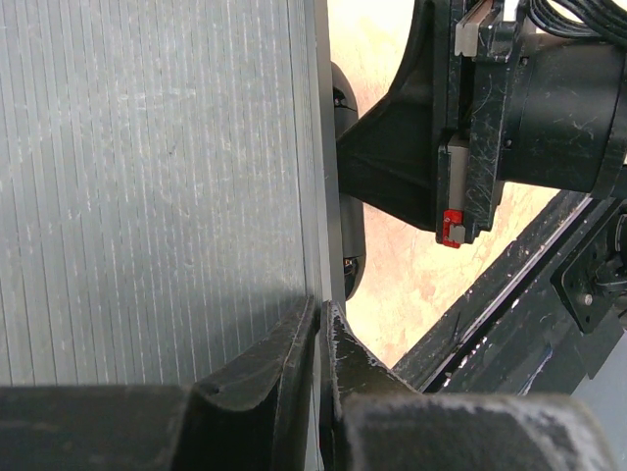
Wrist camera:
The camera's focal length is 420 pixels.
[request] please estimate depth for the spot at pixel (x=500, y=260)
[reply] 33.3 centimeters
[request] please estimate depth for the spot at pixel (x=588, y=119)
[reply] 13.5 centimeters
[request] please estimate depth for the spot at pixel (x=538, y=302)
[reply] 34.8 centimeters
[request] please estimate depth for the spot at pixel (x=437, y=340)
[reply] 30.8 centimeters
